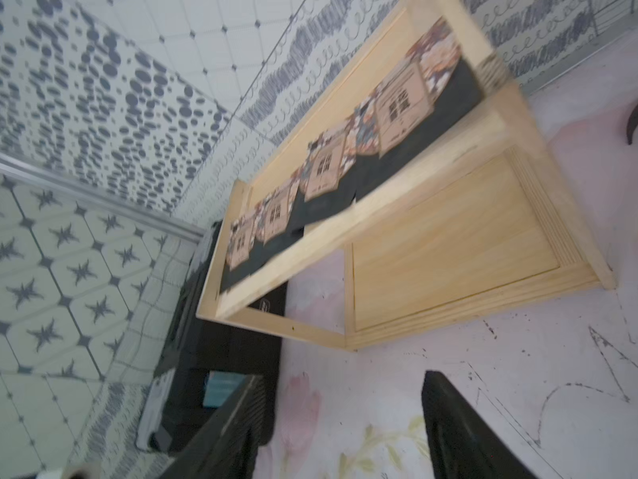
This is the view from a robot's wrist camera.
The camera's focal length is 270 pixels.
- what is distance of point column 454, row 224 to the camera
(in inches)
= 12.5
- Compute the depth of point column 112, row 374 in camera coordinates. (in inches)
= 22.3
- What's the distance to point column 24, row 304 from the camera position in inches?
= 20.7
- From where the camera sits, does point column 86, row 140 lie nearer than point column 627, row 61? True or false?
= False
